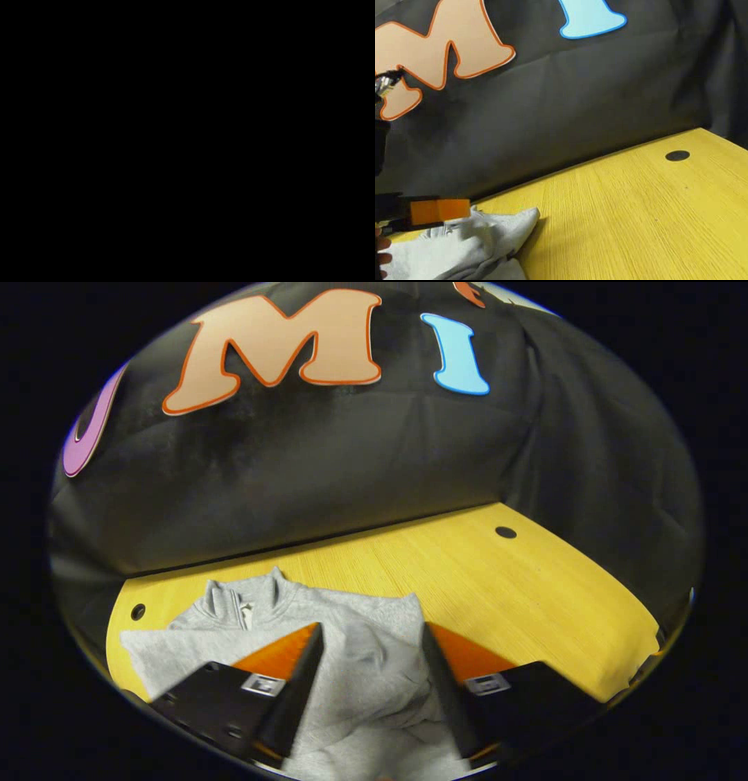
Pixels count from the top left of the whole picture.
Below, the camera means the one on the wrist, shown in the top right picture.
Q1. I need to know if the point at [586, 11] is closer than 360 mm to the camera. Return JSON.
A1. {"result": false}

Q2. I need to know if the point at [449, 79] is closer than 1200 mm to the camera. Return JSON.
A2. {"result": true}

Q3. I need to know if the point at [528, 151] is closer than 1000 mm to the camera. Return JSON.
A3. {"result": true}

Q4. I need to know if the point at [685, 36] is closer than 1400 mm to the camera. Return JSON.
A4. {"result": true}

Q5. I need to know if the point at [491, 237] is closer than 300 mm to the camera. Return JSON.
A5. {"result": false}

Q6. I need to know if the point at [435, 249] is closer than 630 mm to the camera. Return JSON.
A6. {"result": true}

